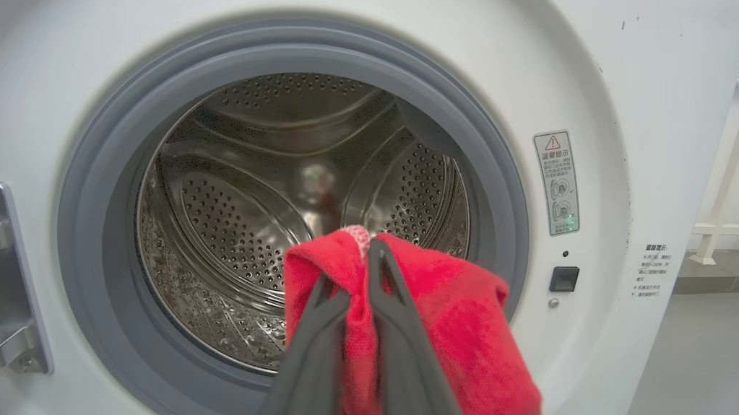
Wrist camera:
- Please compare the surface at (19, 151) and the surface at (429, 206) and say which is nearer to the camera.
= surface at (19, 151)
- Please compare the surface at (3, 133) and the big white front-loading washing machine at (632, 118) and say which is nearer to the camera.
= surface at (3, 133)
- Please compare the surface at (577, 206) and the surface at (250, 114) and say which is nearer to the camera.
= surface at (577, 206)
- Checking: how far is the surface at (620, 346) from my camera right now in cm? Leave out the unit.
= 28.5
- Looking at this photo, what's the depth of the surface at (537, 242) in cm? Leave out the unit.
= 26.8
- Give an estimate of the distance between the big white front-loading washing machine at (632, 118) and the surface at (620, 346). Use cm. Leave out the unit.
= 18.8
